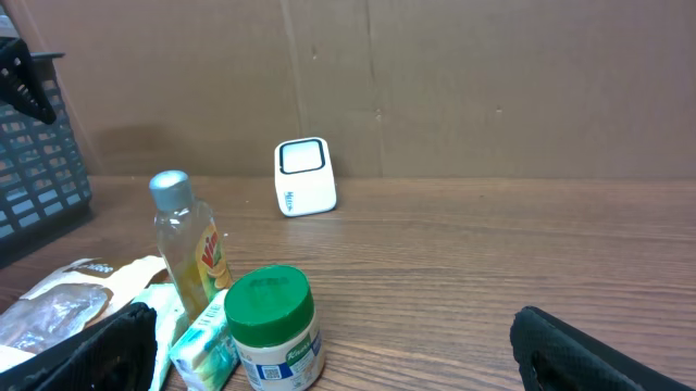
Prompt: Which side edge, right or left, could the yellow bottle seen at column 189, row 240 reach only after the longer sideways trip?
Response: right

Prompt: Which way should a virtual pan shift the view, right or left, so that the yellow bottle seen at column 189, row 240 drifts toward the centre?
Response: left

